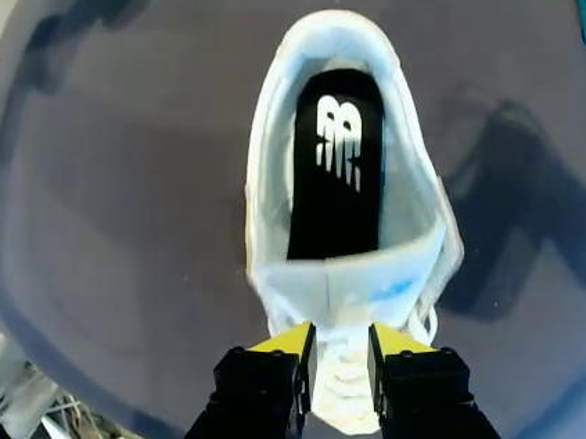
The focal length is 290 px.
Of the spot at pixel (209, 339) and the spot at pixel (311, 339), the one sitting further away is the spot at pixel (209, 339).
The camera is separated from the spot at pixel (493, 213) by 208 mm.
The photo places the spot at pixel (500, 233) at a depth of 209 mm.
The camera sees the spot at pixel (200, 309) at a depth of 245 mm.
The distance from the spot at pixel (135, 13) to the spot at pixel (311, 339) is 344 mm.
